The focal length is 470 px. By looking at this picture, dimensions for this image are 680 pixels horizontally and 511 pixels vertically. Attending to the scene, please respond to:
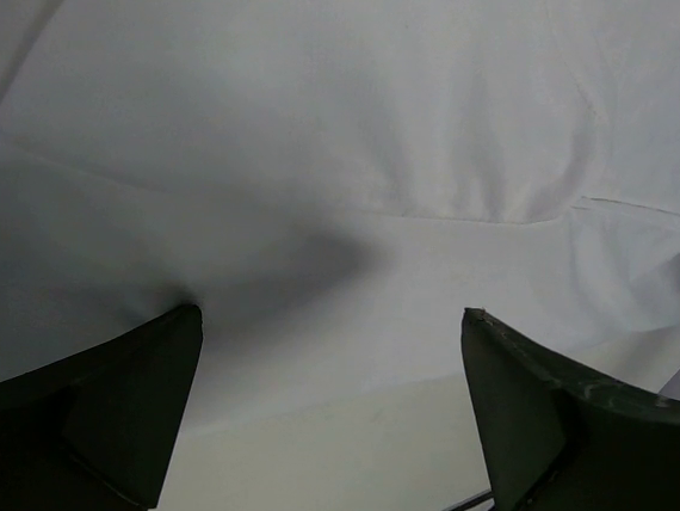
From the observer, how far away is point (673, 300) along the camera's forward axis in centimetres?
42.1

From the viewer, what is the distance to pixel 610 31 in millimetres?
174

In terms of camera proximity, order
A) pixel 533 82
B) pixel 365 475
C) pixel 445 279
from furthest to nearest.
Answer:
pixel 365 475 > pixel 445 279 > pixel 533 82

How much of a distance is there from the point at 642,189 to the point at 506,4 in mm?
178

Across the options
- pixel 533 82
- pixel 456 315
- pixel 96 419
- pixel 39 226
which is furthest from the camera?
pixel 456 315

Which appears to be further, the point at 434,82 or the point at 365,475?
the point at 365,475

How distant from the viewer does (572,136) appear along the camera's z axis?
201 millimetres

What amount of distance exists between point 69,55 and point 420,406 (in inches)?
10.04

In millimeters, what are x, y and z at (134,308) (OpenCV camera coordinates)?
(-61, 16, 139)

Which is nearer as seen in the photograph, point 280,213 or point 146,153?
point 146,153

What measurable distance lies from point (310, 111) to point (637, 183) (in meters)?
0.217

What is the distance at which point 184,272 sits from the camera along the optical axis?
0.141 metres

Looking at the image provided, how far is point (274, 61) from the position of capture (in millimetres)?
118

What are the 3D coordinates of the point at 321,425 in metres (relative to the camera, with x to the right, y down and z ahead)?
(-0.009, 0.087, 0.238)

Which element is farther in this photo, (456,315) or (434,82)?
(456,315)

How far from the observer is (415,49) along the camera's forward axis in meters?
0.136

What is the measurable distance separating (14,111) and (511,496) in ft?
0.441

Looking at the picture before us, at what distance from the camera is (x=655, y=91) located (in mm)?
214

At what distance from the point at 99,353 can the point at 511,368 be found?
0.090 m

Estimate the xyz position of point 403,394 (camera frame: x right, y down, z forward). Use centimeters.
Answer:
(3.6, 7.9, 26.4)

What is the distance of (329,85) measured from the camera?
0.424ft

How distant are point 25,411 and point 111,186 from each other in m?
0.061

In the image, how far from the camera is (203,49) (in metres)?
0.108
